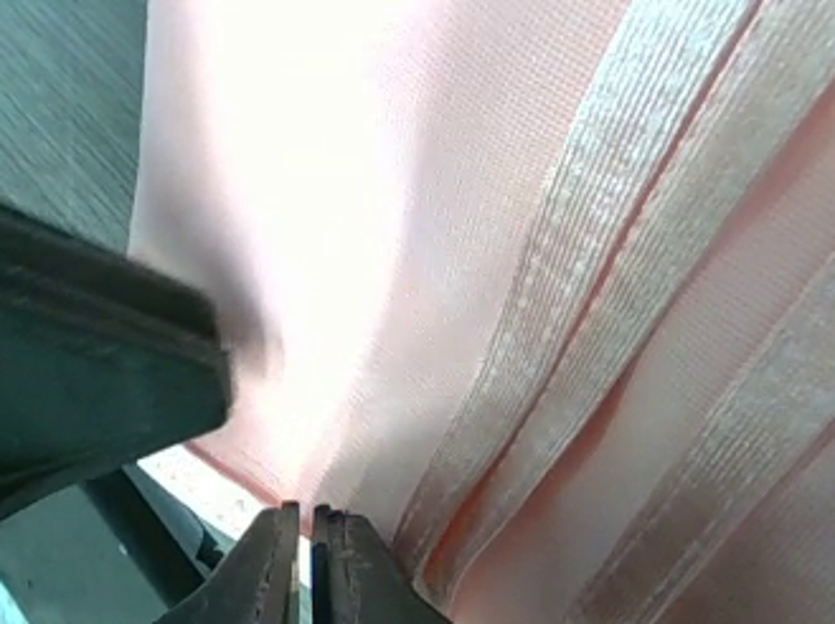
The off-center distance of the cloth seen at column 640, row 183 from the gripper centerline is 3 centimeters to the right.
